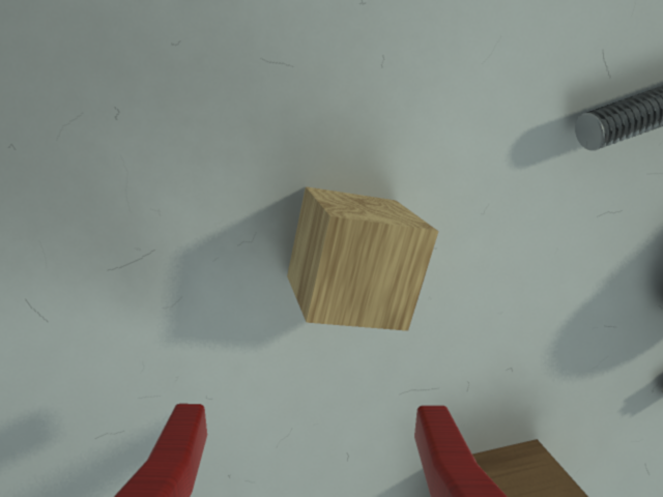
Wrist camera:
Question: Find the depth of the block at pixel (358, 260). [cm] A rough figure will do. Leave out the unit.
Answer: 13

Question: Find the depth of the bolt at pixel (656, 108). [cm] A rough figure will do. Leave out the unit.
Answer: 15

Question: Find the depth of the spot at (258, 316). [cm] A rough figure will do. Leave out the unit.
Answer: 16

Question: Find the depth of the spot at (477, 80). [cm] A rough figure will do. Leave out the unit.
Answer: 15

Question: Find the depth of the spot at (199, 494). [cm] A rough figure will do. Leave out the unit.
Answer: 18

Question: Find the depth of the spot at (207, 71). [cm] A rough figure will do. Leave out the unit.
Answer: 13

